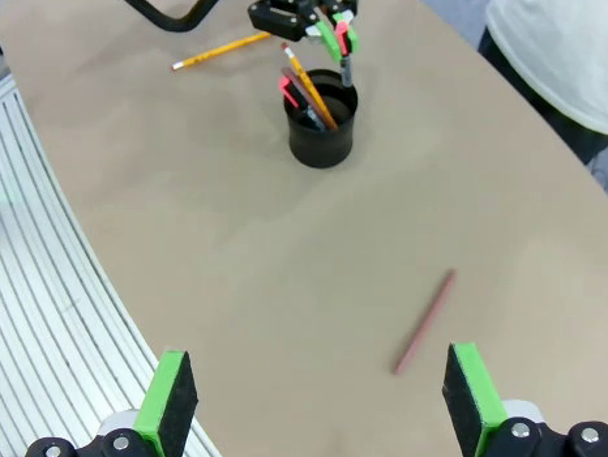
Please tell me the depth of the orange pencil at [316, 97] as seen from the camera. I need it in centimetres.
51.1 centimetres

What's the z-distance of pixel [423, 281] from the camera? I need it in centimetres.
54.7 centimetres

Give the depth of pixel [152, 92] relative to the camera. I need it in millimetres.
637 millimetres

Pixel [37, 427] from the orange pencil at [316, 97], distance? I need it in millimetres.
657 millimetres

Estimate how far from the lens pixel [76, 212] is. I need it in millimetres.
588 millimetres

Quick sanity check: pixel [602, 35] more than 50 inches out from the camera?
no

